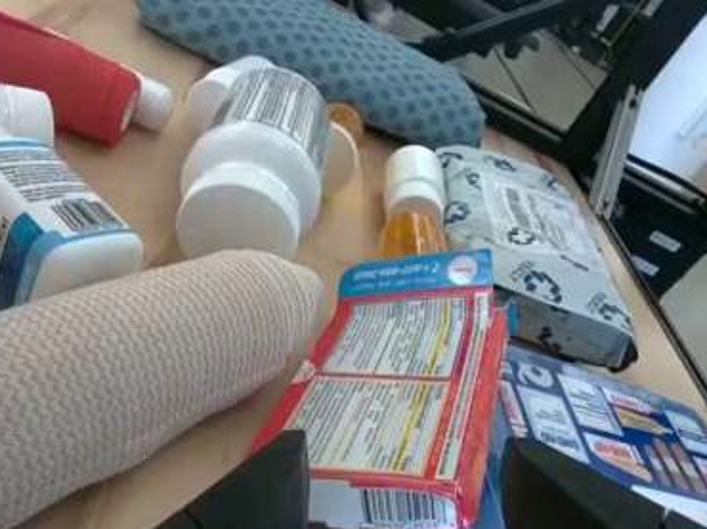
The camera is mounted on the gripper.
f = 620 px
### Left or right in the image: which way should the white pill bottle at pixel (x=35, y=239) be moved to line up with the gripper?
right

### Should the gripper move up or down in the image if it needs to get closer to the white pill bottle?
up

### Would the fingertips end up beyond the white pill bottle if the gripper moved forward exactly 0.042 m? True or false?
false

